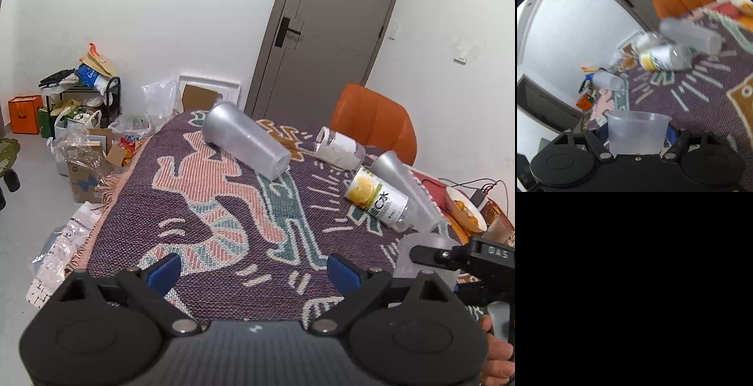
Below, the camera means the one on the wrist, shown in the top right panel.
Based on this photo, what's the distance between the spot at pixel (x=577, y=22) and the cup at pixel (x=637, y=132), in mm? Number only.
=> 1930
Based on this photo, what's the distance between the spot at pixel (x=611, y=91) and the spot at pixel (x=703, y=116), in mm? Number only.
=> 351
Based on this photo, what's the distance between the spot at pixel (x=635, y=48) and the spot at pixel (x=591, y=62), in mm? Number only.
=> 1754
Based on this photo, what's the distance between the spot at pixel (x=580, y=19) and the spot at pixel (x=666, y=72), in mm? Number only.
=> 1783
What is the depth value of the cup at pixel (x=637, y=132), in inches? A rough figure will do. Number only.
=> 4
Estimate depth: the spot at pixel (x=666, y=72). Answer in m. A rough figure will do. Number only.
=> 0.27
